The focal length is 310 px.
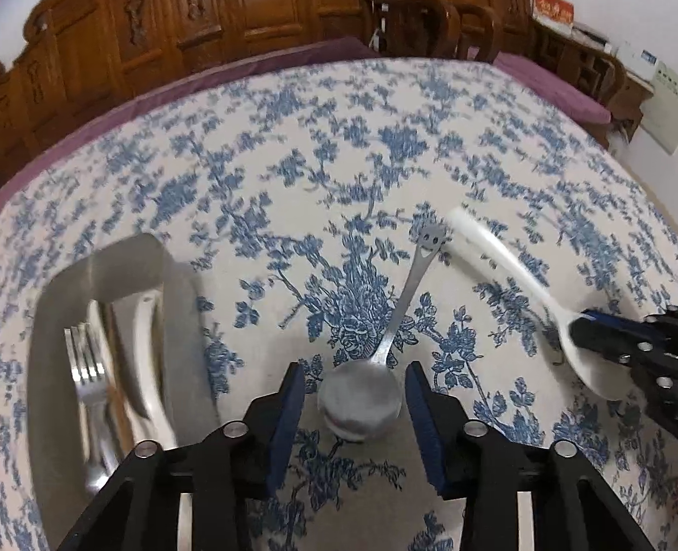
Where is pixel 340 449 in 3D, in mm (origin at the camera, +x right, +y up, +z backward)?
(0, -91, -144)

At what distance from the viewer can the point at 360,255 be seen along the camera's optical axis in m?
0.213

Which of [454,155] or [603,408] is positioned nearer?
[603,408]

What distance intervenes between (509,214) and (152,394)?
291mm

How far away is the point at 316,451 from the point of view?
0.144 meters

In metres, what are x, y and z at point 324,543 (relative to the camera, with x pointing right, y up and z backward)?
(-0.010, -0.136, -0.114)

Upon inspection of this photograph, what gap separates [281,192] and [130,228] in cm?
15.1

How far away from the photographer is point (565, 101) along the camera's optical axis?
643mm

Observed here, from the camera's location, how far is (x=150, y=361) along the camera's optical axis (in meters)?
0.148

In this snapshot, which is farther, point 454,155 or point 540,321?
point 454,155

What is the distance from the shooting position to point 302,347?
17.7 centimetres

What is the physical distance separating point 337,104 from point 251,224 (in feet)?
0.711

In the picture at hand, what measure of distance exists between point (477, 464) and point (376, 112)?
14.33 inches

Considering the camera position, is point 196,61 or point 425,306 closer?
point 425,306

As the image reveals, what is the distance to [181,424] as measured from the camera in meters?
0.109

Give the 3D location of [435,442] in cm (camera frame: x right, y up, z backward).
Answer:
(2.6, -4.5, -7.2)

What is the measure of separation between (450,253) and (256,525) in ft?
0.700

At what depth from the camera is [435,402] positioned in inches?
3.46

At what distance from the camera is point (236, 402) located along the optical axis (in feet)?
0.523

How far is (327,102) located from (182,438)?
15.01 inches

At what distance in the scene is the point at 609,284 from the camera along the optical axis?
192mm

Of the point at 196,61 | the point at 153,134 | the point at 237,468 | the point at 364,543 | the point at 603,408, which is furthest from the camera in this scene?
the point at 196,61

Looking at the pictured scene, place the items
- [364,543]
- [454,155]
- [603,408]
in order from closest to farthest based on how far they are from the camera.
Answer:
[364,543]
[603,408]
[454,155]
